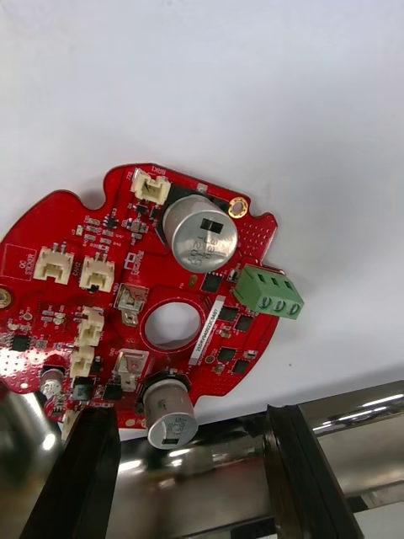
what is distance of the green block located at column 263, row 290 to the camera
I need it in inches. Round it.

4 in

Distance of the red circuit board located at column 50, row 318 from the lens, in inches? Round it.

4 in

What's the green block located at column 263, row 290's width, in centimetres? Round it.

2 cm

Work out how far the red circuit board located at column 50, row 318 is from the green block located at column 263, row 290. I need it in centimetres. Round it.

6 cm

